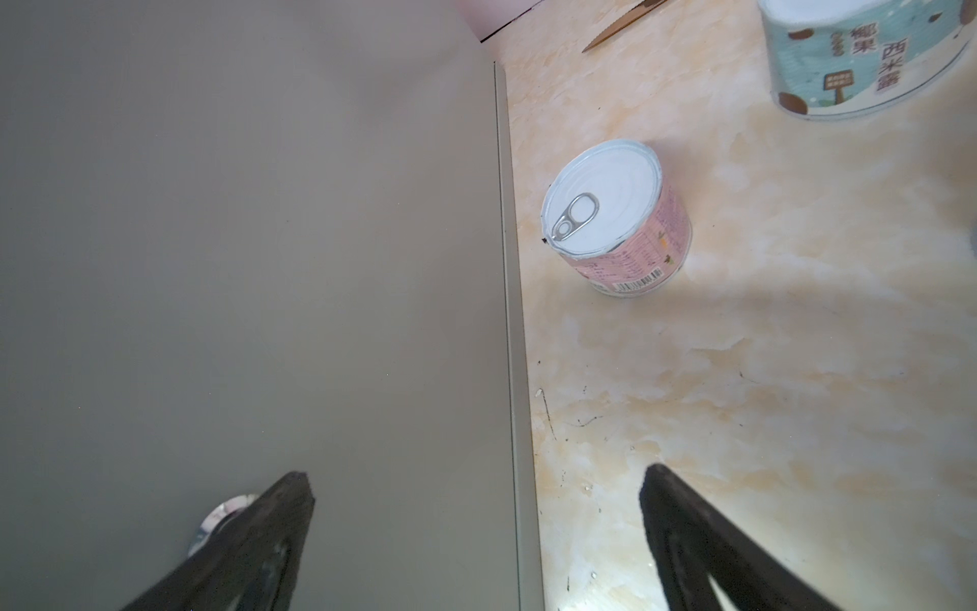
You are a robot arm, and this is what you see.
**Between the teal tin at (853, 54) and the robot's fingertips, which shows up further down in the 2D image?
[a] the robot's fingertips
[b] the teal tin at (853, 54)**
a

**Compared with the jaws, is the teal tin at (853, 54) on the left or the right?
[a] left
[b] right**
b

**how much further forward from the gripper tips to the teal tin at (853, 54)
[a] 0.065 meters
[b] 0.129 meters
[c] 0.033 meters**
b

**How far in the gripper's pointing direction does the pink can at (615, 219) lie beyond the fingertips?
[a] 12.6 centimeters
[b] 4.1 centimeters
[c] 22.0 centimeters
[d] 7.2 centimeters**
a

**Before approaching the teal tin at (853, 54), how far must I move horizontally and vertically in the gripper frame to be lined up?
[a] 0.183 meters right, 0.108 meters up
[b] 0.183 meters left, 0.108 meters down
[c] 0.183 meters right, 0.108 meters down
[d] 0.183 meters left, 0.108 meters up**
a

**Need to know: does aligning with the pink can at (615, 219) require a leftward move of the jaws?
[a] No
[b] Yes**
a

